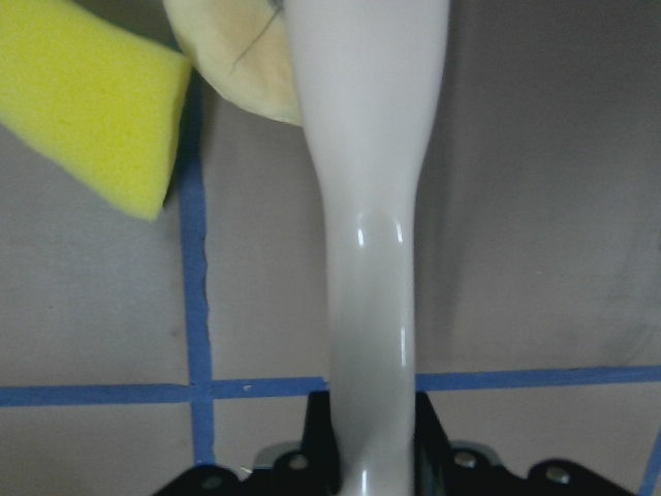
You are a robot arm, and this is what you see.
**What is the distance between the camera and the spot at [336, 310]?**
0.128 m.

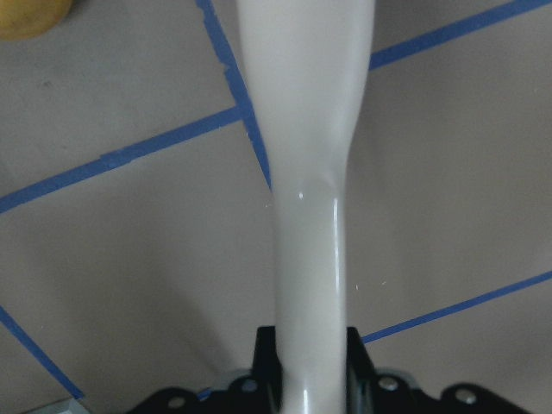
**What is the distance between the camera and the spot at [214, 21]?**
0.234 m.

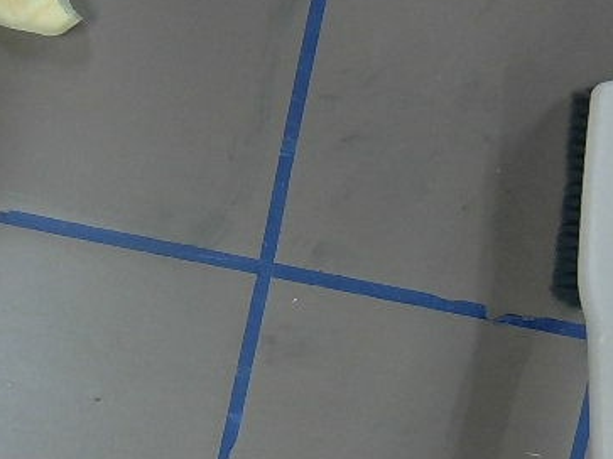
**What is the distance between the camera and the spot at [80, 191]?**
0.517 m.

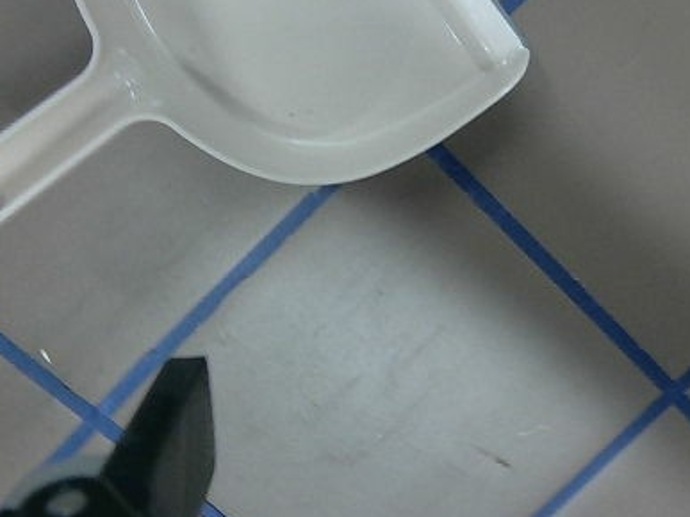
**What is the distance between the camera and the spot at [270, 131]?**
0.424 m.

